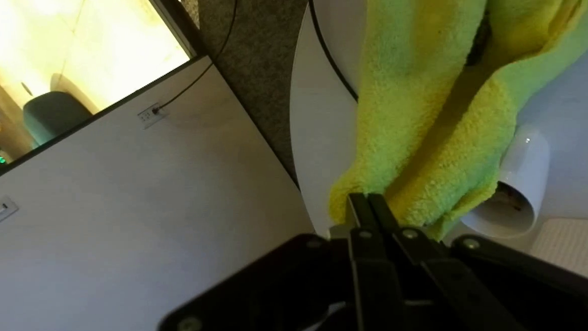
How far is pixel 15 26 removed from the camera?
10.586 feet

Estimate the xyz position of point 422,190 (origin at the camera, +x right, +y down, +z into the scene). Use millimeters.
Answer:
(60, 12, 171)

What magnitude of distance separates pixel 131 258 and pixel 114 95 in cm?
171.5

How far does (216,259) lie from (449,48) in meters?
1.690

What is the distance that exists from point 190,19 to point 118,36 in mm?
687

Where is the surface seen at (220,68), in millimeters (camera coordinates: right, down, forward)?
(-375, -495, 1895)

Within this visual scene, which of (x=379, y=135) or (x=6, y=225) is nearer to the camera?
(x=379, y=135)

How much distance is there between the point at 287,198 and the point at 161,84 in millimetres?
856

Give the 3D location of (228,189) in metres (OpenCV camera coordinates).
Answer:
(-0.322, 0.118, 1.826)

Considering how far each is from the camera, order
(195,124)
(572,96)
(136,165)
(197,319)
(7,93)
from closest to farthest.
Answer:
1. (197,319)
2. (572,96)
3. (136,165)
4. (195,124)
5. (7,93)

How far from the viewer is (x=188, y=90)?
177.1 centimetres

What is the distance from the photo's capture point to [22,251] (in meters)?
1.344

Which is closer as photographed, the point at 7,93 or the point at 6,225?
the point at 6,225

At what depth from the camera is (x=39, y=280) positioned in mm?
1358

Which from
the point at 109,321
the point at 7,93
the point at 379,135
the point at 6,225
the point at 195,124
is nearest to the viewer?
the point at 379,135

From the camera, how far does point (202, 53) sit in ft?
6.062

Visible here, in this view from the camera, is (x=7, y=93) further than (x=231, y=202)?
Yes

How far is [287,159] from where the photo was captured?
200.6 cm

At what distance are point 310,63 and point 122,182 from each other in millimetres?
1287

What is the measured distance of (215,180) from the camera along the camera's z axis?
5.894 feet

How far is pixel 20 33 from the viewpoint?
3242 millimetres

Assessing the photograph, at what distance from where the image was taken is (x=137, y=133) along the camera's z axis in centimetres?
162.9

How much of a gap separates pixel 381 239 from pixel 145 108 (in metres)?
1.705
